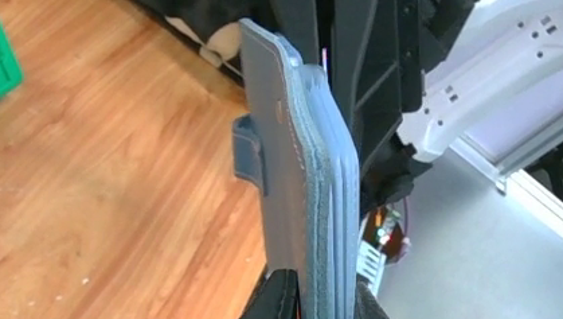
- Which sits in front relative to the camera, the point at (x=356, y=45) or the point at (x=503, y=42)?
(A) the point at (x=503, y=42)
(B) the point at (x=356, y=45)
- (B) the point at (x=356, y=45)
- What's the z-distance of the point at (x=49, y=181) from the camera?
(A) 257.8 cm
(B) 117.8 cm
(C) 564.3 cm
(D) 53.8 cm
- (D) 53.8 cm
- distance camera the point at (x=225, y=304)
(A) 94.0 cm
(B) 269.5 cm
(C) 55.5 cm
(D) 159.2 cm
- (C) 55.5 cm
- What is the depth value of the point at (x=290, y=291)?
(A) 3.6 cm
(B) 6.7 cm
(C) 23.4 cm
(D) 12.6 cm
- (D) 12.6 cm
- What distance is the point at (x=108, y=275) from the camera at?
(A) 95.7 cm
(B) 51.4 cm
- (B) 51.4 cm
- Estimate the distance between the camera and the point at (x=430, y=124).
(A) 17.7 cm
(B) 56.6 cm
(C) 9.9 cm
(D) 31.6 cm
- (B) 56.6 cm
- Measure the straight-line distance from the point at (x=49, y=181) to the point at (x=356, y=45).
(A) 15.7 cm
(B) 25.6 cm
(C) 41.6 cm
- (C) 41.6 cm
